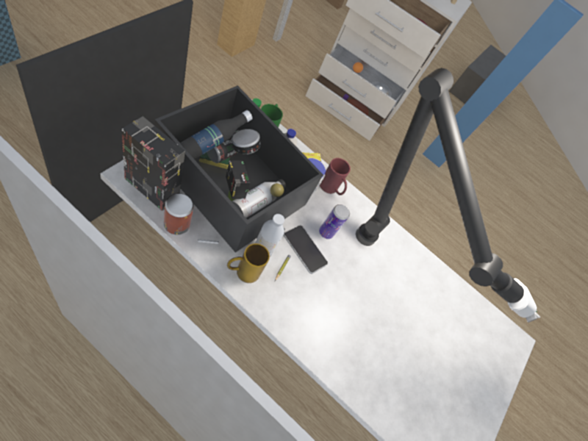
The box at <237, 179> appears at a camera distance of 1182 mm.
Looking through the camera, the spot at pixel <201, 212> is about 1290 mm away.
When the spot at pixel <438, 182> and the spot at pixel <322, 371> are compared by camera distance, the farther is the spot at pixel <438, 182>.
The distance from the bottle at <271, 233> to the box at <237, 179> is 174 mm.
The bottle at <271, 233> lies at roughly 1156 mm from the camera.
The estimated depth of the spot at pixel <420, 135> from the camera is 1066 mm.
